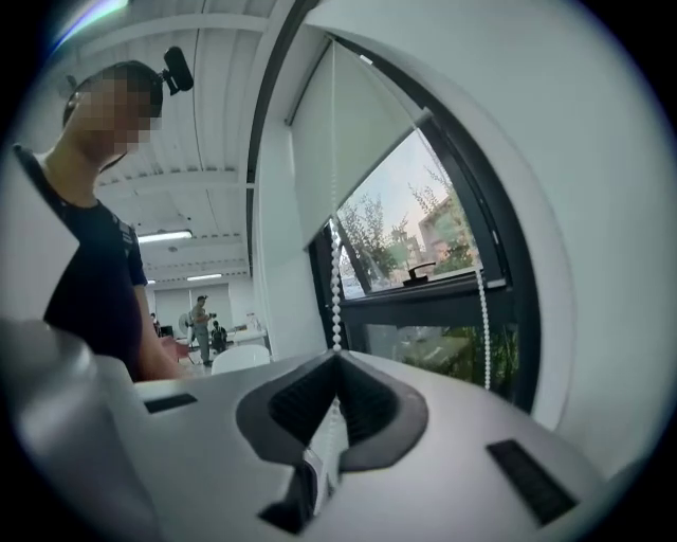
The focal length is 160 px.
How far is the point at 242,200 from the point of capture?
188.3cm

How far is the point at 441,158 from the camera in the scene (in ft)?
0.824

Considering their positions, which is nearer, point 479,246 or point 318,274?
point 479,246

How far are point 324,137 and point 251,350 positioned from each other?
2.261 metres

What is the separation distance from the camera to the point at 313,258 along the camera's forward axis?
31.99 inches

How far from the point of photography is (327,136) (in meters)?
0.567

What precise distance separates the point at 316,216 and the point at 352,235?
237 millimetres

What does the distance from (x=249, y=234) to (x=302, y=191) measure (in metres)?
2.617

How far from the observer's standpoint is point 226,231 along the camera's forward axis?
273.1cm

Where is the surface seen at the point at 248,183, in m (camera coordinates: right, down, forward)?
(-1.124, -1.091, 1.627)

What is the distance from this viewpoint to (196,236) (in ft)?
8.314

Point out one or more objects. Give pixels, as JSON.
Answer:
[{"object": "beads", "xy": [335, 289]}]

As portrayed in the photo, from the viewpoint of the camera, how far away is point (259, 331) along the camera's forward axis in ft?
7.785

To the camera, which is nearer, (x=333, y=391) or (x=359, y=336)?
(x=333, y=391)

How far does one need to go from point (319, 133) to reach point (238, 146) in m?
1.367

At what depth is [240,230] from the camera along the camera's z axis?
284.8 cm

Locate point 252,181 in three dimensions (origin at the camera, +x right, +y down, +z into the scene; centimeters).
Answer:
(-108.4, -112.9, 165.2)

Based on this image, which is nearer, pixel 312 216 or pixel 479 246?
pixel 479 246
